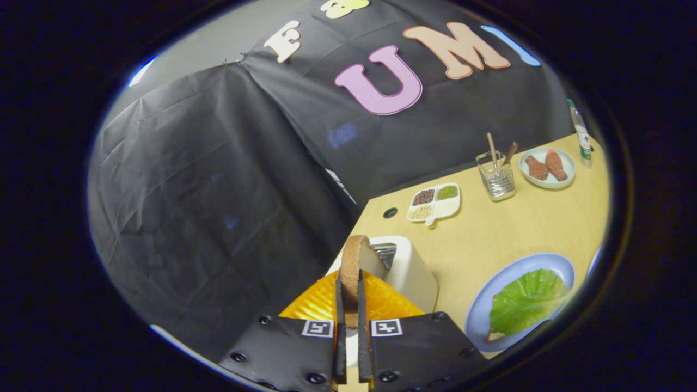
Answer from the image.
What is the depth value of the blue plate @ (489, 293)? 18.0 cm
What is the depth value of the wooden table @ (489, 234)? 29.4 cm
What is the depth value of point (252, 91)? 60.3 cm
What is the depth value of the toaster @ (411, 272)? 17.3 cm
